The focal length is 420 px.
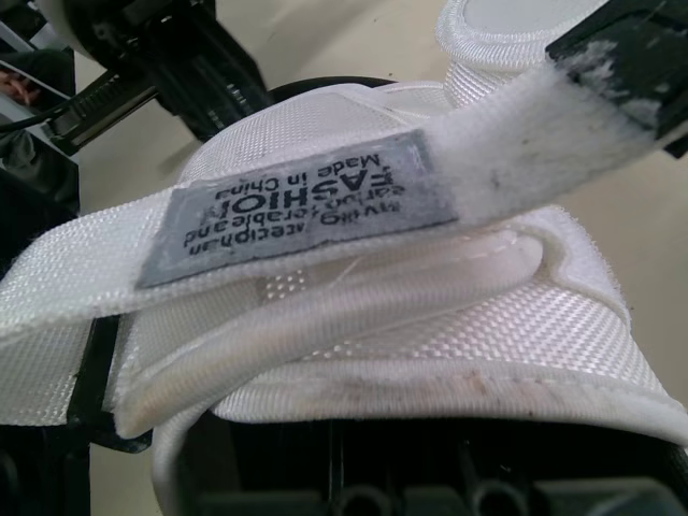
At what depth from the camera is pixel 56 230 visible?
0.073 metres

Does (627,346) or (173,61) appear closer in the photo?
(627,346)

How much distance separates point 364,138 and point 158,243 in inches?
1.42

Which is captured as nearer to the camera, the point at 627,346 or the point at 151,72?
the point at 627,346

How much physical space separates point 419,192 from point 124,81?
0.492 feet

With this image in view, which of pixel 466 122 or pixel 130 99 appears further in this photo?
pixel 130 99

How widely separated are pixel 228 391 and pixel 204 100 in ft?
0.384

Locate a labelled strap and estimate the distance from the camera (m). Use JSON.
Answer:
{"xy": [300, 199], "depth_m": 0.060}

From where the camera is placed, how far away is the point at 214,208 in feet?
0.209

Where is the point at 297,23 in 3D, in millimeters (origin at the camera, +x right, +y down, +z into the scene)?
(-30, -140, 245)

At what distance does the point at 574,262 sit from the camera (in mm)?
66

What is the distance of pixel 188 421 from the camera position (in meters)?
0.064

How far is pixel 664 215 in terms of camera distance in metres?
0.119

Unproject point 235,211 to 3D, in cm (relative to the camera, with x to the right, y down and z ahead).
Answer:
(-1.7, -0.7, 6.2)

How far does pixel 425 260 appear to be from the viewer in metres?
0.059

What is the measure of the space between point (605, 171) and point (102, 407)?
88mm

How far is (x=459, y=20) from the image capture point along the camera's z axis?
11.1cm

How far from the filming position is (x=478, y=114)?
0.062m
